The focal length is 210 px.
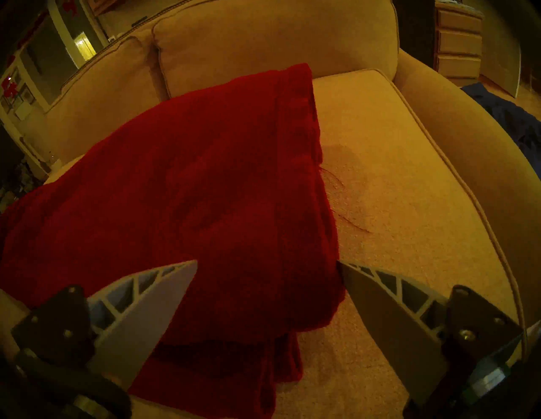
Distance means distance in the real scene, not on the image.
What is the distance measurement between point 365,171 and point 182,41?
0.553 meters

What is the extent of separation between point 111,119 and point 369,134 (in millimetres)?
699

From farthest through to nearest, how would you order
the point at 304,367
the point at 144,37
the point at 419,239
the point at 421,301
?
the point at 144,37
the point at 419,239
the point at 304,367
the point at 421,301

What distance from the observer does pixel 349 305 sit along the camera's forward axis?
14.6cm

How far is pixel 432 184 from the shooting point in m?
0.200

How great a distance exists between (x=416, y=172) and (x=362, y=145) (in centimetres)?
7.3

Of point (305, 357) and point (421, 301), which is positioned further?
point (305, 357)

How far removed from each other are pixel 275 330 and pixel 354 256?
98 mm

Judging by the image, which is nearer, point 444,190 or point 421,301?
point 421,301

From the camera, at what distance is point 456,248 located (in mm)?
153

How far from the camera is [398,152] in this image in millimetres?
237

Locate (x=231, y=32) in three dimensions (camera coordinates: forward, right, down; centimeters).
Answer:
(42.6, -8.3, -41.0)

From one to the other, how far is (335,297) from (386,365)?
0.076 metres

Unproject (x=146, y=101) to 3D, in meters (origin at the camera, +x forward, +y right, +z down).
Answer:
(0.552, -0.353, -0.313)

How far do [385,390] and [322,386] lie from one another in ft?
0.136

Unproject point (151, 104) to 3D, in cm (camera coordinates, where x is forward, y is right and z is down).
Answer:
(55.9, -33.8, -30.4)

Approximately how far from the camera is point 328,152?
0.257 meters

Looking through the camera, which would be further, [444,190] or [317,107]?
[317,107]

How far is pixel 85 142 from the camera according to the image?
607 mm

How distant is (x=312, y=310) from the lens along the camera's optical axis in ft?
0.327

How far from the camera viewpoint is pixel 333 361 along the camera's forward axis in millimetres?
126

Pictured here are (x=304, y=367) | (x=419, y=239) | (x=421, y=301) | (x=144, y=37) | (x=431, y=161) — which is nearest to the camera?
(x=421, y=301)

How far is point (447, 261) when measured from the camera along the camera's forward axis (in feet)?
0.484
